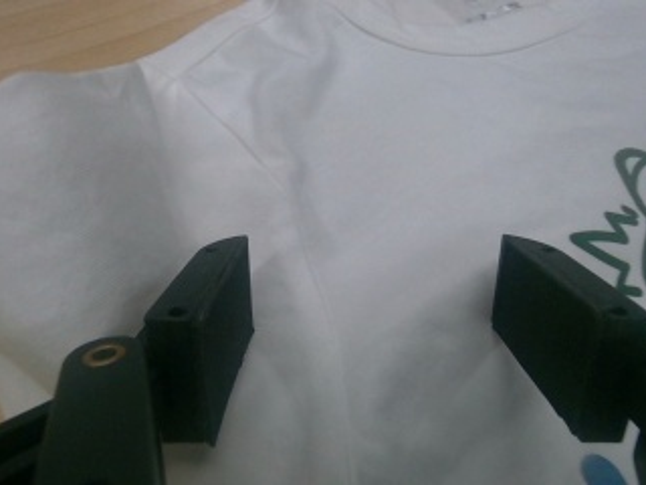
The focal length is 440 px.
greater camera distance (the surface at (324, 419), the surface at (467, 27)) = surface at (467, 27)
the surface at (156, 180) depth (from camera) (centimetres) = 10.9
the surface at (388, 195) distance from lens (centimetres) = 12.9
distance from the surface at (198, 395) to the surface at (467, 27) (centimetres) = 17.2
camera range to the surface at (537, 283) (centimetres) = 8.1
more remote of the surface at (154, 63) and the surface at (198, 395) = surface at (154, 63)
distance from the surface at (537, 283) to the surface at (324, 419) (centimetres) = 4.8
